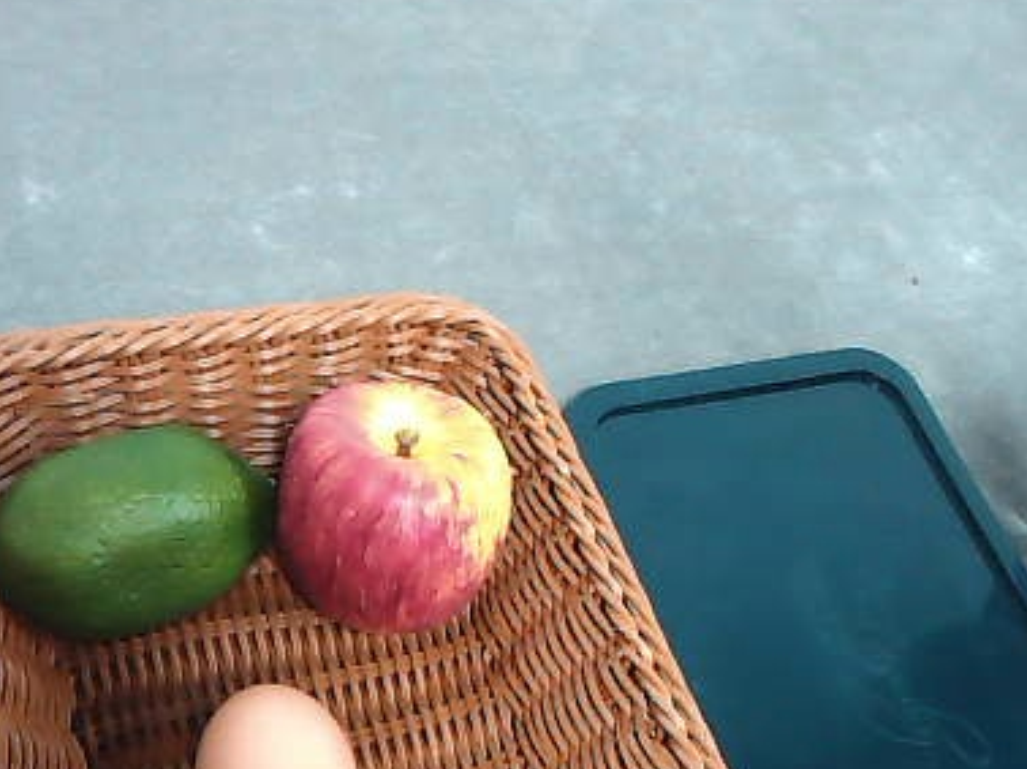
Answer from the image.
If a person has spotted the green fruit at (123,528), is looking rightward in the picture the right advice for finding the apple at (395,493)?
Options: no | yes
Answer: yes
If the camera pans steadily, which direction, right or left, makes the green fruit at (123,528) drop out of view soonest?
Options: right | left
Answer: right
